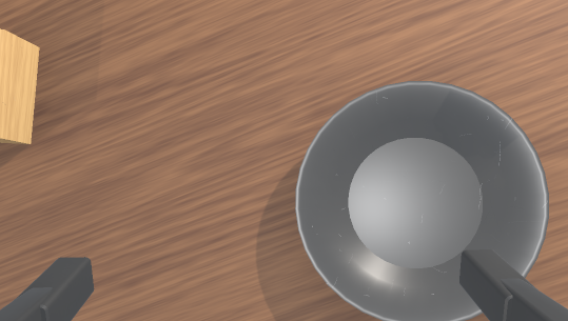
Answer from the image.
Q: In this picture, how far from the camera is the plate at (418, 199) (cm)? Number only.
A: 32.9
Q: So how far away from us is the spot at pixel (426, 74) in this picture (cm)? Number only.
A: 34.0
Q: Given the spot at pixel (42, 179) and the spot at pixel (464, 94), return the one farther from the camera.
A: spot at pixel (42, 179)
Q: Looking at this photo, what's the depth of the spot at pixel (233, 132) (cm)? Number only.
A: 35.6
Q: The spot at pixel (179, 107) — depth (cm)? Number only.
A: 36.3
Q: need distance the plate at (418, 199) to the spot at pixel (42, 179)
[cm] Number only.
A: 27.5
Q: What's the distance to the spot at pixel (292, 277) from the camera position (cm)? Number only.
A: 34.0
